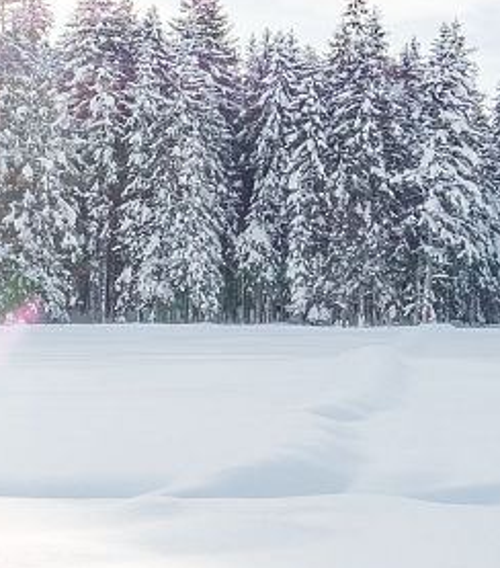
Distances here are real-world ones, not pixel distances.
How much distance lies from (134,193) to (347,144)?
9.60 metres

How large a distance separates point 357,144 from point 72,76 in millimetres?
12835

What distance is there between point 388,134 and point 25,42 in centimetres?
1700

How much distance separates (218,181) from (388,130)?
8.55m

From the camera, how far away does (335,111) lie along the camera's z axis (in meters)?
54.3

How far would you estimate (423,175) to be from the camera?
5334 cm

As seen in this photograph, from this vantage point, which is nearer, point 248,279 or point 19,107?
point 19,107

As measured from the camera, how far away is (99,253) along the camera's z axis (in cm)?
5380

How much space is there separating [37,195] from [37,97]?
451 centimetres

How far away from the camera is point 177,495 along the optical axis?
12.5 m

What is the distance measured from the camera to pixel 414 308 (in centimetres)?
5377

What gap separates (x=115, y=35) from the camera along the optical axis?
176 ft

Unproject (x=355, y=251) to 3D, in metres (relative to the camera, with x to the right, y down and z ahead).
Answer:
(4.72, -1.46, 53.21)

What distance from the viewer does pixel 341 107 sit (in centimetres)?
5367

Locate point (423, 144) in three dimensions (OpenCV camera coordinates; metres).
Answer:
(7.83, -6.27, 54.11)

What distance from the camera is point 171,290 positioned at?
50.0 metres

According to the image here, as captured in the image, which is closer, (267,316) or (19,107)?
(19,107)

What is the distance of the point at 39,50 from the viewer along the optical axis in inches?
2105

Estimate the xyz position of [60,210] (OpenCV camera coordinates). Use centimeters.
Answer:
(-760, -294, 4794)

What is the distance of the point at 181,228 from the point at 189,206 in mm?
1048
